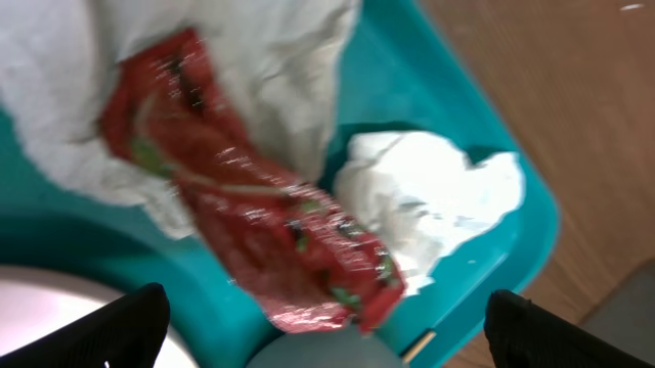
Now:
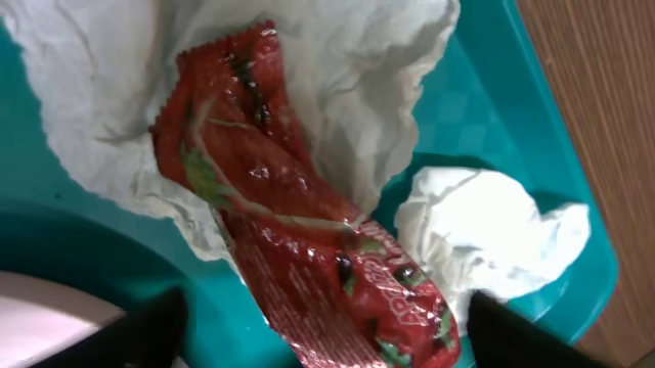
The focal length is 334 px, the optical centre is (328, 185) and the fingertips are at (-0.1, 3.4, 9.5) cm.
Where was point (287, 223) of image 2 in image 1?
[233, 192]
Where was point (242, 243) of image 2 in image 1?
[203, 217]
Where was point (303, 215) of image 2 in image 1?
[245, 184]
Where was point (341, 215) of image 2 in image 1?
[280, 181]
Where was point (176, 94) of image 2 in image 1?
[119, 95]
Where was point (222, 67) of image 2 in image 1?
[155, 69]
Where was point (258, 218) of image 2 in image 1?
[206, 190]
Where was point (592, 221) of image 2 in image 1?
[523, 166]
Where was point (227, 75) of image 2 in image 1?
[160, 75]
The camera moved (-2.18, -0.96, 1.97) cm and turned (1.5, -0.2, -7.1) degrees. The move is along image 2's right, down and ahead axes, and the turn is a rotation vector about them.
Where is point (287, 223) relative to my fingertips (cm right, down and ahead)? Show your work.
Same point in image 1: (233, 192)
Lens distortion: small
With the camera's turn undone = (233, 192) rotated by (-1.5, 0.2, 7.1) degrees = (234, 189)
Shift in x = 234 - 287 = -53 px
Pixels from centre = 234 - 328 = -94 px
Depth = (focal length × move right - pixels from centre × move ahead) / shift = (334 × (-2.18) - (-94) × 1.97) / (-53) = (-728.12 - (-185.18)) / (-53) = -542.94 / (-53) = 10.2 cm
Right of the camera = (x - centre x) × depth / focal length = (287 - 328) × 10.2 / 334 = -1.3 cm
Down from the camera = (y - centre y) × depth / focal length = (223 - 185) × 10.2 / 334 = 1.2 cm
From the fingertips = (right, down, depth) - fingertips = (-1.3, 1.2, 10.2) - (-0.1, 3.4, 9.5) = (-1.2, -2.2, 0.7) cm
Between the fingers? no
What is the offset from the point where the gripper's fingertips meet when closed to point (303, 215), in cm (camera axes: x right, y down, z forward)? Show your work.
Same point in image 1: (245, 184)
Lens distortion: small
With the camera's turn undone = (245, 184) rotated by (-1.5, 0.2, 7.1) degrees = (246, 183)
Shift in x = 246 - 303 = -57 px
Pixels from centre = 246 - 328 = -82 px
Depth = (focal length × move right - pixels from centre × move ahead) / shift = (334 × (-2.18) - (-82) × 1.97) / (-57) = (-728.12 - (-161.54)) / (-57) = -566.58 / (-57) = 9.9 cm
Right of the camera = (x - centre x) × depth / focal length = (303 - 328) × 9.9 / 334 = -0.7 cm
Down from the camera = (y - centre y) × depth / focal length = (215 - 185) × 9.9 / 334 = 0.9 cm
From the fingertips = (right, down, depth) - fingertips = (-0.7, 0.9, 9.9) - (-0.1, 3.4, 9.5) = (-0.6, -2.5, 0.4) cm
Between the fingers? no
